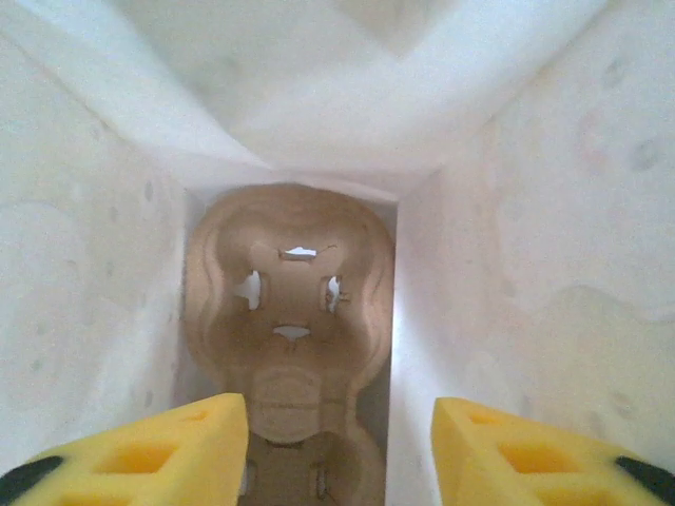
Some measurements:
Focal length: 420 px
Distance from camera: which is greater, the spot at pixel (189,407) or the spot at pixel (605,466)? spot at pixel (189,407)
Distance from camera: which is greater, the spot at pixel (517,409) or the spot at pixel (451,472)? spot at pixel (517,409)
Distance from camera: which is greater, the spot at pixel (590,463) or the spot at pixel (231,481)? spot at pixel (231,481)
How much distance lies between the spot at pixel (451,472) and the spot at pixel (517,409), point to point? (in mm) 31
